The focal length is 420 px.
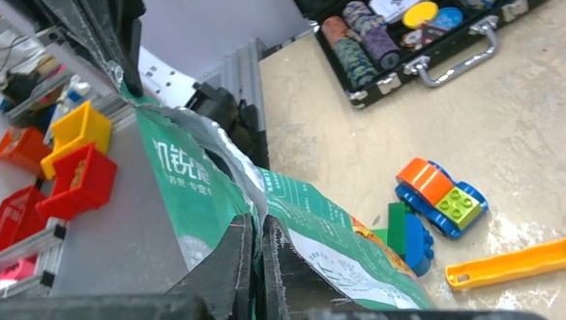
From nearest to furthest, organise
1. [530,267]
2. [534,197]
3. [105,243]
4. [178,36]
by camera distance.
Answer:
[530,267]
[534,197]
[105,243]
[178,36]

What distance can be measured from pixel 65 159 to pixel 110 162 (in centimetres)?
10.4

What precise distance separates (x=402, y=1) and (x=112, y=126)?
0.725 m

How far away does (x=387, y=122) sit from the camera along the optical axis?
0.599 metres

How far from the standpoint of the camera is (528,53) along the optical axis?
543 mm

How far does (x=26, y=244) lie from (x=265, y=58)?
667 mm

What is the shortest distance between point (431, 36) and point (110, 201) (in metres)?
0.675

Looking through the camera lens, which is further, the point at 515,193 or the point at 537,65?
the point at 537,65

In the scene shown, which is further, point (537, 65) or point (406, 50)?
point (406, 50)

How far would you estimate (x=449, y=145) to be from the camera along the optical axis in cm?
53.0

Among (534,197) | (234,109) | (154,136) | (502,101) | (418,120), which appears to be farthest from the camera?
(234,109)

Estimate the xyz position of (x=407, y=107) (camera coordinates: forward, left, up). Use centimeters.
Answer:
(59.6, -17.4, 7.4)

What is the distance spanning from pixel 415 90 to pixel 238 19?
41.4 cm

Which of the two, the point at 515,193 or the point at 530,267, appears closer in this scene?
the point at 530,267

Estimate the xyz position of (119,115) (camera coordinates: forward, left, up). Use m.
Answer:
(1.038, 0.413, 0.112)

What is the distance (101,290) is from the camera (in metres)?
0.714

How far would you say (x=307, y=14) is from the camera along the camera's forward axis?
748 mm

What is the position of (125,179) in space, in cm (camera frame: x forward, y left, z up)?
(86.7, 33.4, -4.1)

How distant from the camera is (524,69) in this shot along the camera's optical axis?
0.534m

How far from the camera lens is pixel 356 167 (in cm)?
58.5

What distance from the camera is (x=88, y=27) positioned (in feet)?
0.785

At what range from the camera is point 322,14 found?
744mm

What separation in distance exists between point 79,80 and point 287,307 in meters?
1.524
